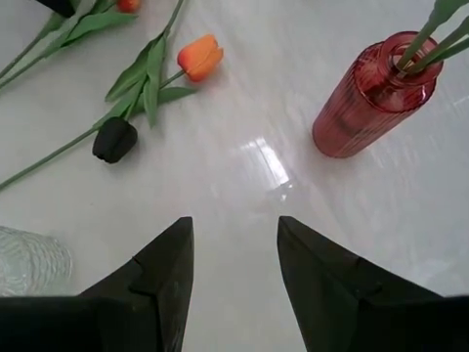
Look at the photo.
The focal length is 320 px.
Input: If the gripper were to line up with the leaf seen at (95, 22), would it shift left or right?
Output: Left.
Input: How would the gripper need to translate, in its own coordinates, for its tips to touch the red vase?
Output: 0.100 m to the right, 0.035 m up, 0.112 m forward.
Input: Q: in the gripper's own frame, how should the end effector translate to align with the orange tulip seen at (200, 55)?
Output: 0.017 m to the left, 0.059 m up.
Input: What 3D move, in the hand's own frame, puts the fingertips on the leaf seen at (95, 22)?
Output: 0.132 m to the left, 0.093 m up, 0.282 m forward.
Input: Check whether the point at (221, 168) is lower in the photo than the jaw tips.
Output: No.
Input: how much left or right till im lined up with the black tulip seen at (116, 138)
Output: 0.094 m to the left.
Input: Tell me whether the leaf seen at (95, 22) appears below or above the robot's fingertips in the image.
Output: Above.
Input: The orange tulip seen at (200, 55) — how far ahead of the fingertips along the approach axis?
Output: 0.231 m.
